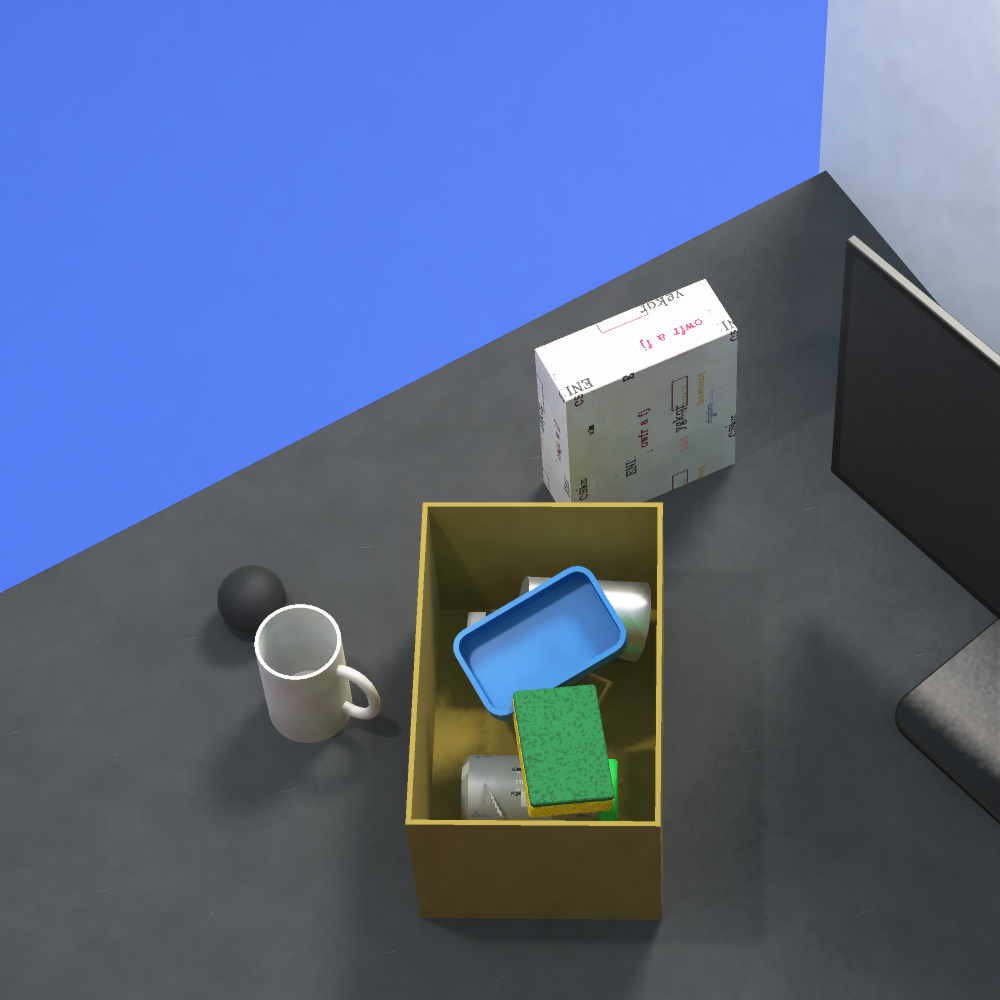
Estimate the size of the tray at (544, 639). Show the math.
Physical size ~ 13.2 cm
Opposite edges: (472, 683), (609, 602)
Size in pixels = sqrt((609 - 472)**2 + (683 - 602)**2) = 159 px
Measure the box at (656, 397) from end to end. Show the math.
Physical size ~ 18.9 cm
Opposite edges: (541, 445), (736, 364)
Size in pixels = sqrt((736 - 541)**2 + (445 - 364)**2) = 211 px
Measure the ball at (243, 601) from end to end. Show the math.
Physical size ~ 5.9 cm
Opposite edges: (224, 619), (274, 574)
Size in pixels = sqrt((274 - 224)**2 + (619 - 574)**2) = 67 px
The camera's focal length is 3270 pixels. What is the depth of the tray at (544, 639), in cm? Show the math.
Distance = focal length * physical size / size in pixels = 3270 * 13.2 / 159 = 271.5 cm
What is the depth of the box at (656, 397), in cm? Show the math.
Distance = focal length * physical size / size in pixels = 3270 * 18.9 / 211 = 292.9 cm
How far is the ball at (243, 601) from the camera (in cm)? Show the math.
Distance = focal length * physical size / size in pixels = 3270 * 5.9 / 67 = 288.0 cm
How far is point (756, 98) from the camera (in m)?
4.152
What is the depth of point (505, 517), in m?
2.737
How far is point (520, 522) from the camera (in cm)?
274.3
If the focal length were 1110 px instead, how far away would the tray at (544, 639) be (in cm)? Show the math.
Distance = focal length * physical size / size in pixels = 1110 * 13.2 / 159 = 92.2 cm
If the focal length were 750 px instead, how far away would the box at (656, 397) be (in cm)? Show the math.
Distance = focal length * physical size / size in pixels = 750 * 18.9 / 211 = 67.2 cm
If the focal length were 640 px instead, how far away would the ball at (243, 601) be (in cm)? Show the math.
Distance = focal length * physical size / size in pixels = 640 * 5.9 / 67 = 56.4 cm
